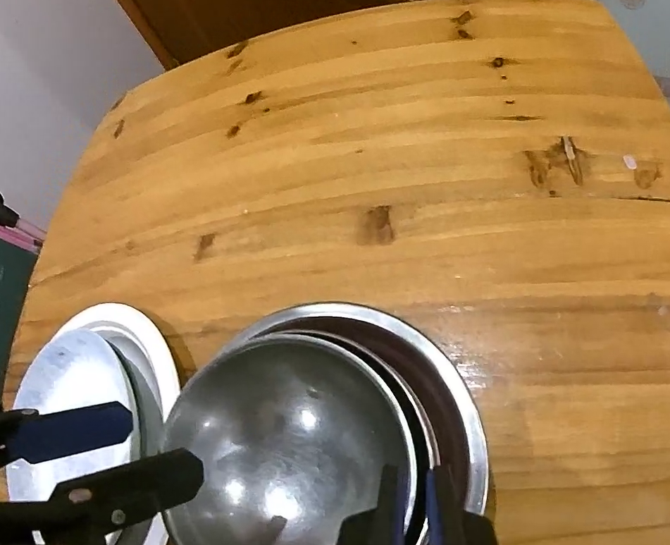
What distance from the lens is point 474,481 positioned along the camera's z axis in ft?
0.47

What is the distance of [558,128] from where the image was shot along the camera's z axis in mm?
279

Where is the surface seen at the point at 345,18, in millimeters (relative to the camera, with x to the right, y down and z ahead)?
(-2, -309, 457)

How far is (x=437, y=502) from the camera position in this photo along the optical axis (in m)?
0.09

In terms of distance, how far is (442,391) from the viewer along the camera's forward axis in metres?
0.16

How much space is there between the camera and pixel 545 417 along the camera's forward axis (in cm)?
18.9

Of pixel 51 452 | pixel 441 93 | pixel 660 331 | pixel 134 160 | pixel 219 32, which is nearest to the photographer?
pixel 51 452

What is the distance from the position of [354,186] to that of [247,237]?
85mm

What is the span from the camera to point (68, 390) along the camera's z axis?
296 mm

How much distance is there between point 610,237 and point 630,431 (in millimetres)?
119

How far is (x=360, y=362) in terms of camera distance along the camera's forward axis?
0.518 ft

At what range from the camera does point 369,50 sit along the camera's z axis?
1.310 ft

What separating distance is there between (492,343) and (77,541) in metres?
0.21

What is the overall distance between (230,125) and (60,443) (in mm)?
335

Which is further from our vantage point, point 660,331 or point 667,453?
point 660,331

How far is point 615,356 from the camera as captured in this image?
0.627ft

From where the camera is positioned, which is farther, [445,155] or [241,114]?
[241,114]

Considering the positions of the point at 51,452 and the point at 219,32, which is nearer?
the point at 51,452

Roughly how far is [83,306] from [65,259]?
0.310 ft

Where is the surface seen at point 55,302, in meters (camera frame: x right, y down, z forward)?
(-0.296, 0.013, 0.384)

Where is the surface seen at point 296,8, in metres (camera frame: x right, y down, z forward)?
(-0.174, -0.923, 1.294)

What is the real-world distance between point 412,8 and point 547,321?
40.2cm

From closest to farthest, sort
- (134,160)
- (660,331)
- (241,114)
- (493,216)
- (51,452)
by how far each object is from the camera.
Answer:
(51,452) → (660,331) → (493,216) → (241,114) → (134,160)
